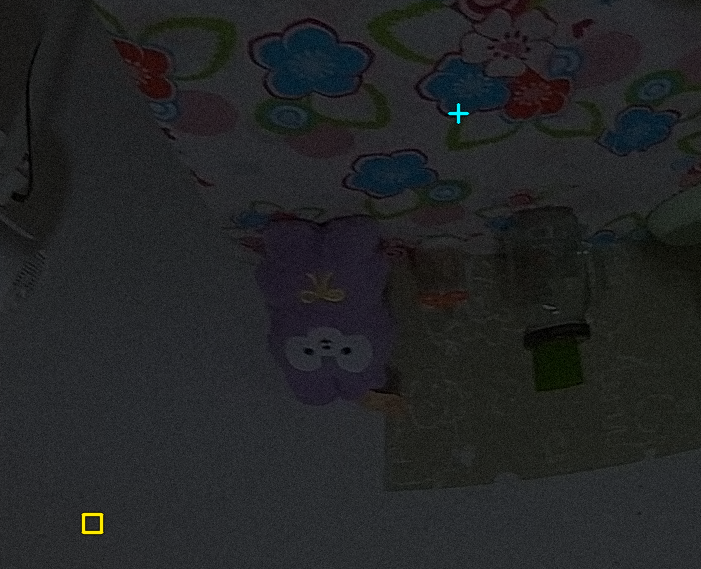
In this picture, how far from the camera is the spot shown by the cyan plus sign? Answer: About 0.439 meters.
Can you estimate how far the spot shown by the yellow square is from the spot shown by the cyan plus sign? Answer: About 0.655 meters apart.
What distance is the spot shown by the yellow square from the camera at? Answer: 0.695 meters or so.
